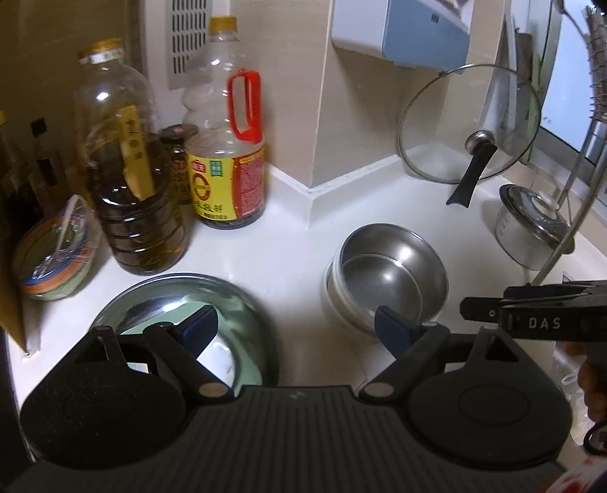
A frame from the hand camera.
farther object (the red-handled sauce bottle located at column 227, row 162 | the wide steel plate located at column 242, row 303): red-handled sauce bottle
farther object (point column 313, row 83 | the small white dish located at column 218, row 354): point column 313, row 83
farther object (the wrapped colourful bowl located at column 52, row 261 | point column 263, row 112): point column 263, row 112
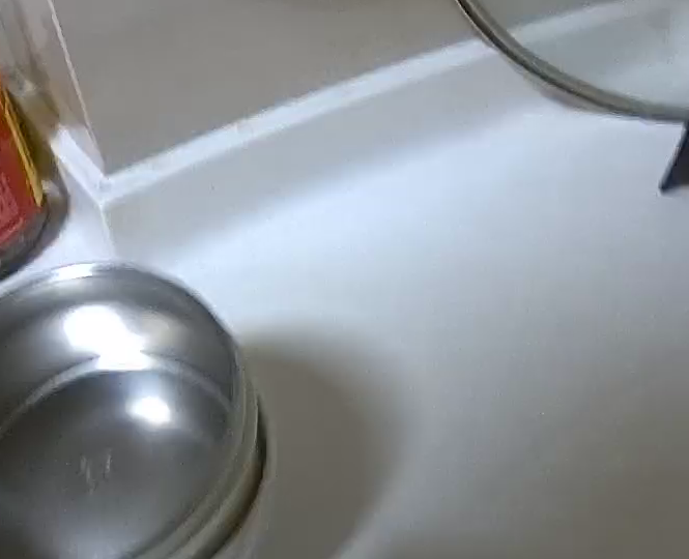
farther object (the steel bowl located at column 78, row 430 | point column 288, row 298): point column 288, row 298
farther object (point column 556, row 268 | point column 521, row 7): point column 521, row 7
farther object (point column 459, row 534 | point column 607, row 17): point column 607, row 17
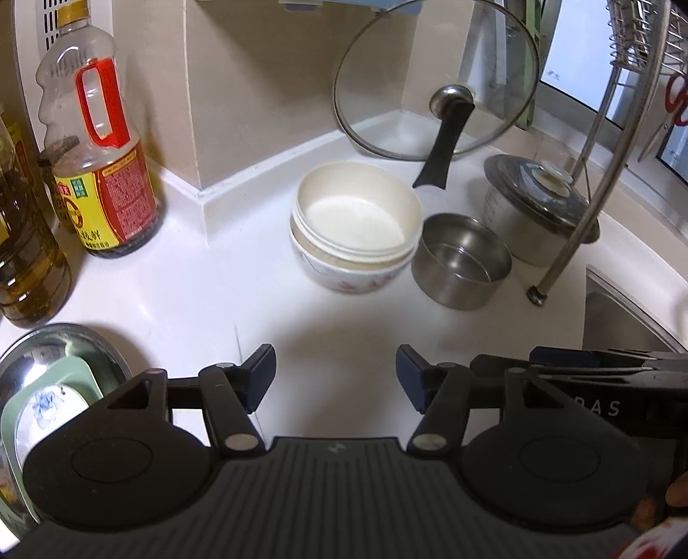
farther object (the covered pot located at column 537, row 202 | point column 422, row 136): point column 422, row 136
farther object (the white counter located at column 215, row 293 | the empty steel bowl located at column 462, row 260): empty steel bowl
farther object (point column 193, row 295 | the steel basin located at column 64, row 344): point column 193, row 295
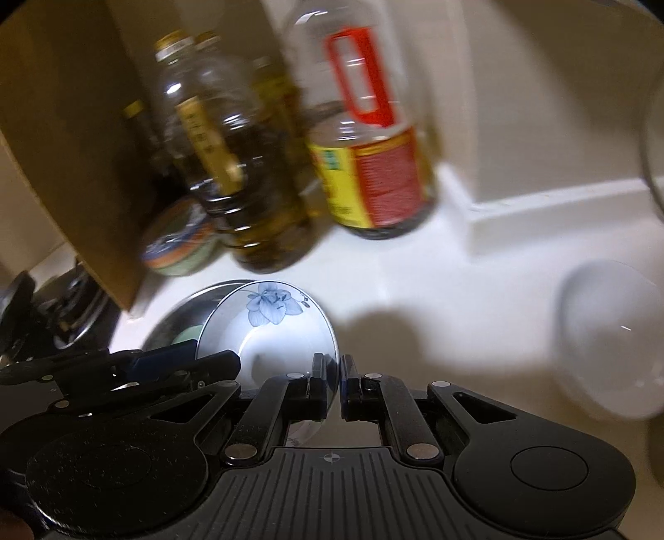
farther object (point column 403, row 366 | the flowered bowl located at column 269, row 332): point column 403, row 366
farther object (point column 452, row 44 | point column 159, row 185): point column 159, row 185
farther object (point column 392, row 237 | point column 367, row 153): point column 392, row 237
